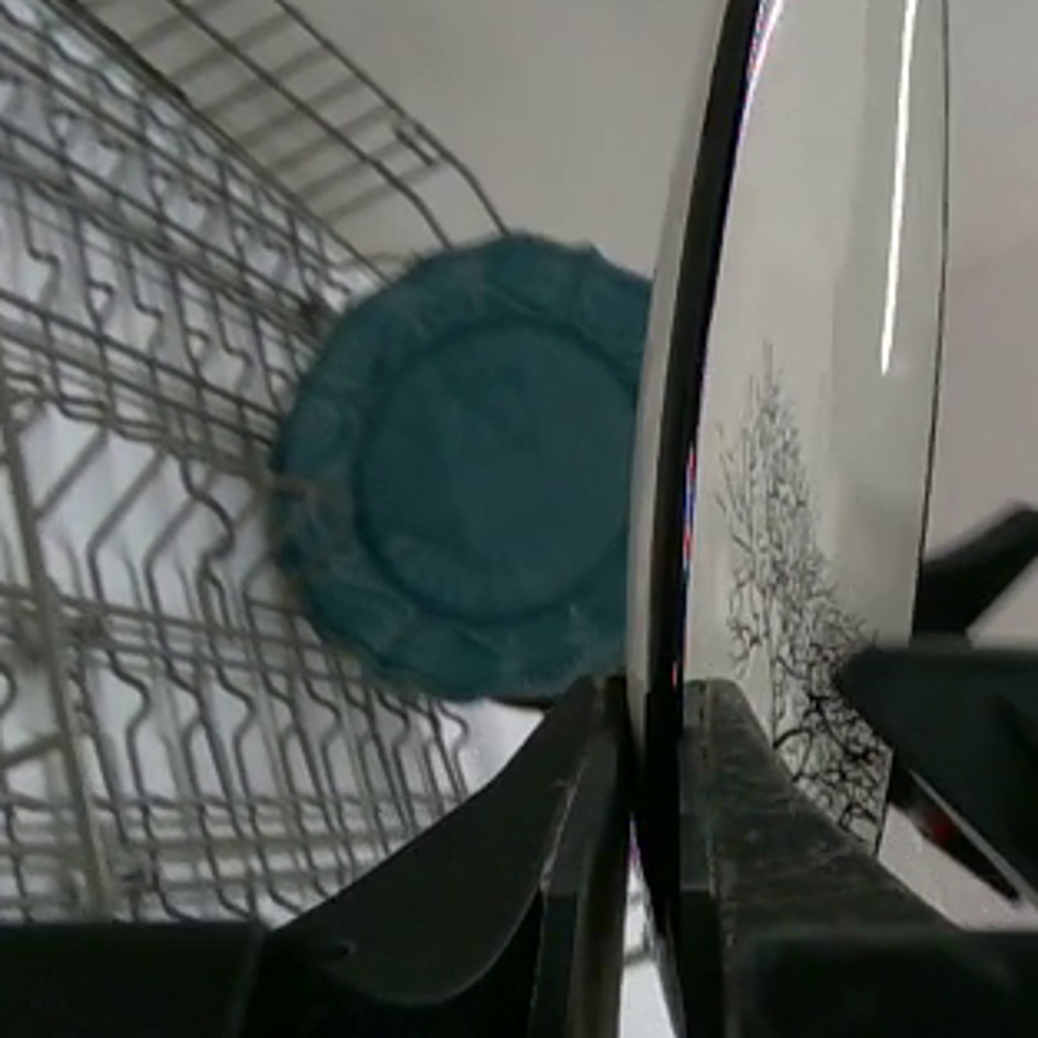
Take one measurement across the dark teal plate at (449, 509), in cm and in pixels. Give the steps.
Actual size ≈ 19.6 cm
Edges: (437, 690), (470, 247)
Size in pixels = √((470 - 437)² + (690 - 247)²) = 444 px
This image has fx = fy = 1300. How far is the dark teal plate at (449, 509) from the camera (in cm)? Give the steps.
Distance = focal length · actual size / size in pixels = 1300 · 19.6 / 444 = 57.4 cm
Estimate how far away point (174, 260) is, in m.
0.570
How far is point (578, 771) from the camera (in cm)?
10.8
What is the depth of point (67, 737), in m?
0.387
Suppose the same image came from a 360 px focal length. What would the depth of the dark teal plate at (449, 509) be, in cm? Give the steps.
Distance = focal length · actual size / size in pixels = 360 · 19.6 / 444 = 15.9 cm
